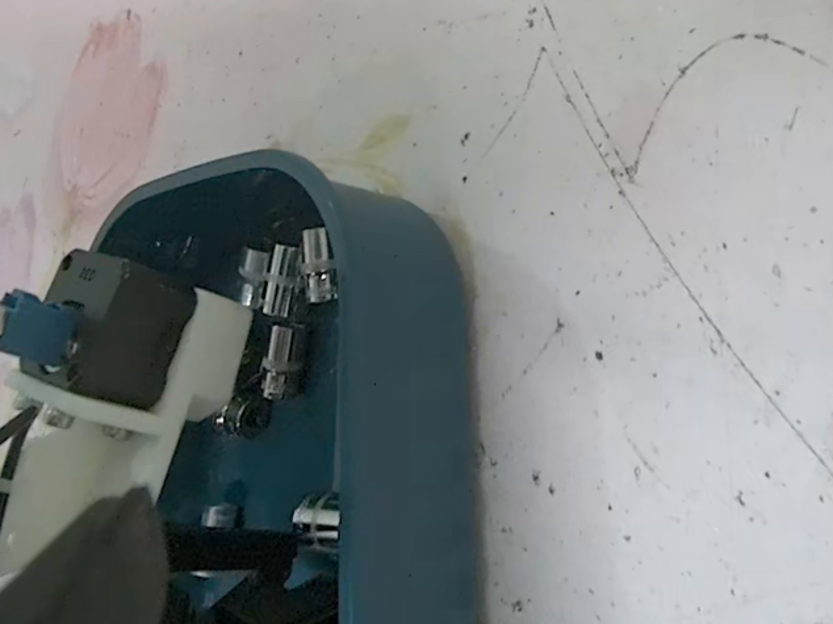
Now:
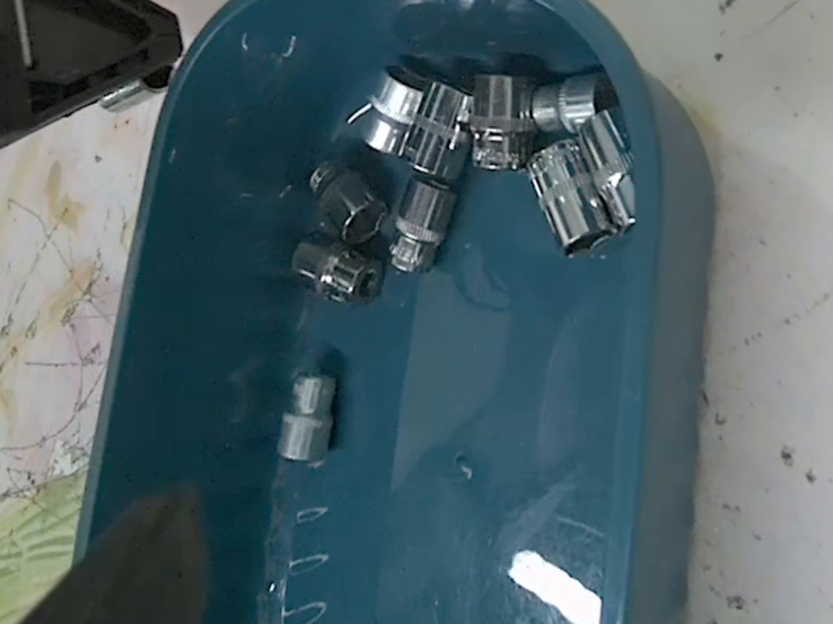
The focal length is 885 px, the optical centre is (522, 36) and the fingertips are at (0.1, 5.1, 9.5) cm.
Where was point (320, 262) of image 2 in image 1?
[215, 407]
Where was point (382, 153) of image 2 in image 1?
[251, 308]
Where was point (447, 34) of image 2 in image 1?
[289, 203]
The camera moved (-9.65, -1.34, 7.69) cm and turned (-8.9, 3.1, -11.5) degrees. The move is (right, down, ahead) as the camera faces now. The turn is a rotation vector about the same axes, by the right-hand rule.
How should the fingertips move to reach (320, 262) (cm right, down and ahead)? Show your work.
In image 1: (215, 407)
Lens distortion: small
Corrected for the turn = (215, 407) rotated by (8.9, -3.1, 11.5) degrees = (123, 191)
Shift in x = 123 - 320 = -197 px
Pixels from centre = 123 - 522 = -399 px
Depth = (focal length * move right - pixels from centre * move ahead) / shift = (885 * (-9.65) - (-399) * 7.69) / (-197) = (-8540.25 - (-3068.31)) / (-197) = -5471.94 / (-197) = 27.8 cm
Right of the camera ≈ -6.3 cm
Down from the camera ≈ 6.6 cm
Offset = (right, down, depth) - fingertips = (-6.3, 6.6, 27.8) - (0.1, 5.1, 9.5) = (-6.4, 1.5, 18.3) cm
If I closed now, would that point be between the fingertips? no
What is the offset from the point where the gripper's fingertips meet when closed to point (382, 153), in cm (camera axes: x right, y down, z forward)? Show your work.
In image 1: (251, 308)
Lens distortion: small
Corrected for the turn = (251, 308) rotated by (8.9, -3.1, 11.5) degrees = (172, 105)
Shift in x = 172 - 382 = -210 px
Pixels from centre = 172 - 522 = -350 px
Depth = (focal length * move right - pixels from centre * move ahead) / shift = (885 * (-9.65) - (-350) * 7.69) / (-210) = (-8540.25 - (-2691.5)) / (-210) = -5848.75 / (-210) = 27.9 cm
Right of the camera ≈ -4.4 cm
Down from the camera ≈ 3.4 cm
Offset = (right, down, depth) - fingertips = (-4.4, 3.4, 27.9) - (0.1, 5.1, 9.5) = (-4.5, -1.7, 18.4) cm
If I closed now, would that point be between the fingertips? no
